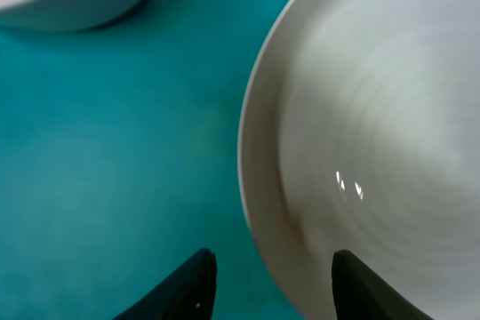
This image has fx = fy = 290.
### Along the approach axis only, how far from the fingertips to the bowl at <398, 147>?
4.9 cm

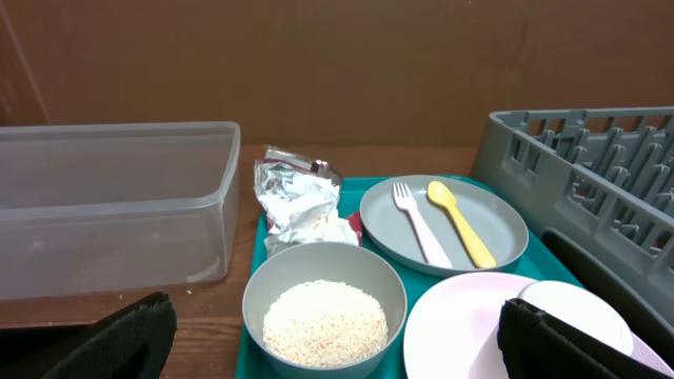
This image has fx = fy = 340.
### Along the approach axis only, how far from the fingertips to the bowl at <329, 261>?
17.4 cm

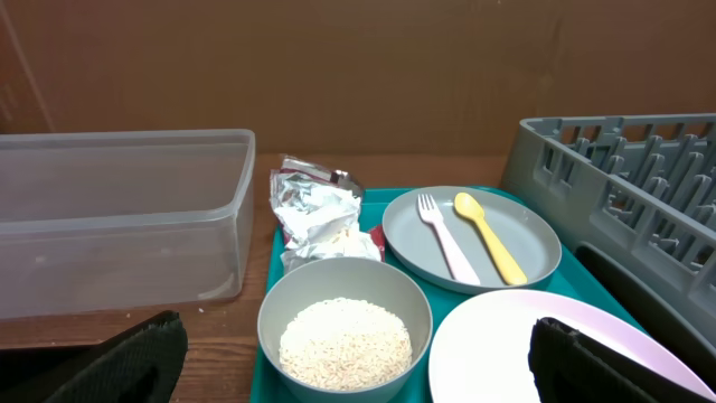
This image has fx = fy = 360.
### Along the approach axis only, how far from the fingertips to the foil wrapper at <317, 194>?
28.2 cm

